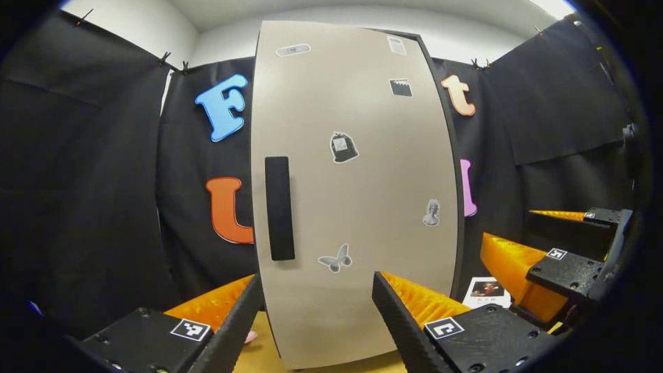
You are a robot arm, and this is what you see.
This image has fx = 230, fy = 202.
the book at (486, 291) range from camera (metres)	0.536
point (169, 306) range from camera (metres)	0.668
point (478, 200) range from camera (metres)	0.874
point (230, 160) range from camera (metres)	0.853
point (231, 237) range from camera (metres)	0.793
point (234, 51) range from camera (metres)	1.265
